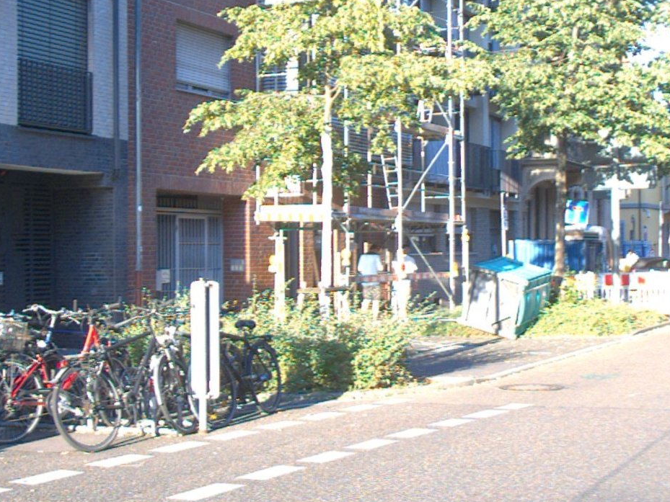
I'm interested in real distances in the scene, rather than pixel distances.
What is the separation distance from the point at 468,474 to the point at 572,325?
15092 millimetres

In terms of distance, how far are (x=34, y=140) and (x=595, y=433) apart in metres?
11.1

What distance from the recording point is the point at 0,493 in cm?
807

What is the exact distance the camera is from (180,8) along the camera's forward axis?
21.5 metres

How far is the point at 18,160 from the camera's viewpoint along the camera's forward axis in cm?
1765

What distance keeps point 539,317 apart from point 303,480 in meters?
15.8

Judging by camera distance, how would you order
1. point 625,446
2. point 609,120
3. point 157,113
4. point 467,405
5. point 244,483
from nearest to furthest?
point 244,483
point 625,446
point 467,405
point 157,113
point 609,120

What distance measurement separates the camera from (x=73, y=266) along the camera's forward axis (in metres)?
20.2

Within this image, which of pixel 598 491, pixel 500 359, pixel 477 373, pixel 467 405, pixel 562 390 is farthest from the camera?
pixel 500 359

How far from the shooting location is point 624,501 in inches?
279

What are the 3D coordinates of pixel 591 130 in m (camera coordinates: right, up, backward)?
(5.76, 2.58, -25.98)

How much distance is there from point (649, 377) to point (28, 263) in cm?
1135

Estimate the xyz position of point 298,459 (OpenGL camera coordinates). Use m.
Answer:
(-0.28, -1.52, -8.96)

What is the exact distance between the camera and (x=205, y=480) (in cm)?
834

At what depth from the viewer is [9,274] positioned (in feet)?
63.2

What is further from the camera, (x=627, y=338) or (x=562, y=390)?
(x=627, y=338)

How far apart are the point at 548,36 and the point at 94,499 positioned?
774 inches

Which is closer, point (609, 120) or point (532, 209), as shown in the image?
point (609, 120)

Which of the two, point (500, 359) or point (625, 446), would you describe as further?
point (500, 359)

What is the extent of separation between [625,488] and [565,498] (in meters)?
0.47

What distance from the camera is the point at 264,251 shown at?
78.9ft

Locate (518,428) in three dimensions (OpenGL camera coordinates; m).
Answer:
(1.62, -1.49, -10.21)

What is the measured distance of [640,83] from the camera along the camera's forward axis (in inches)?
894
